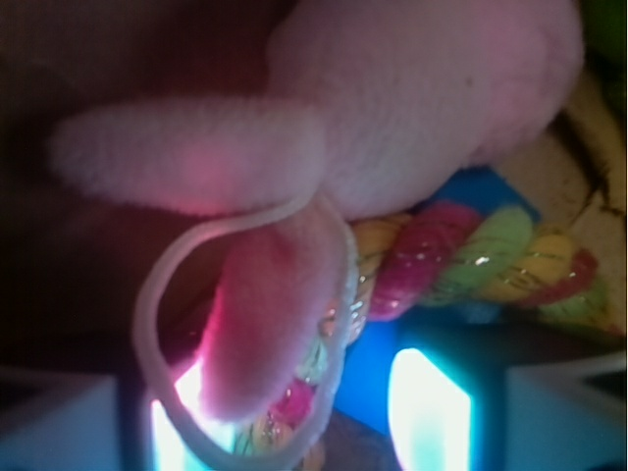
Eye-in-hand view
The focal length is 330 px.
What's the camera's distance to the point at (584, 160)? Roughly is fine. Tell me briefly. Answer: The point at (584, 160) is at a depth of 8 cm.
